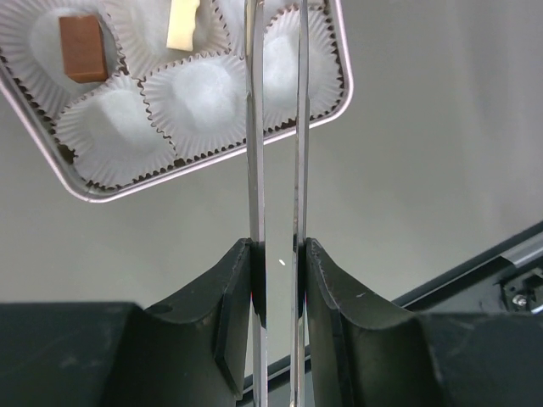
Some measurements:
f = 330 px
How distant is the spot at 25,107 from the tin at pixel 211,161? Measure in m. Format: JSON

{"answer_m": 0.102}

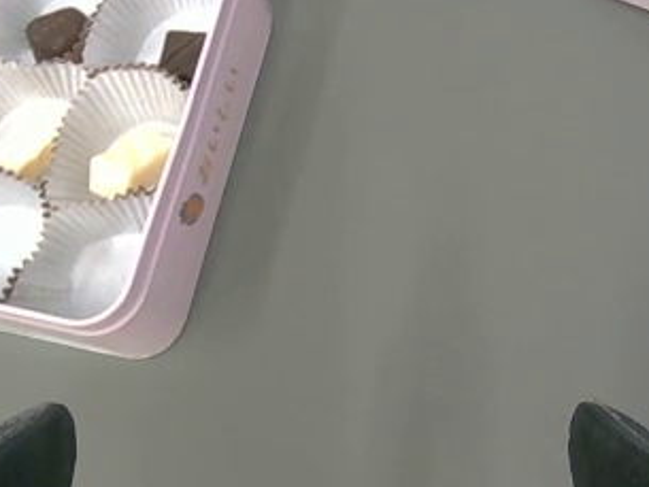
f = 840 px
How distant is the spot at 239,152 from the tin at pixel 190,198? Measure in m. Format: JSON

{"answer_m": 0.045}

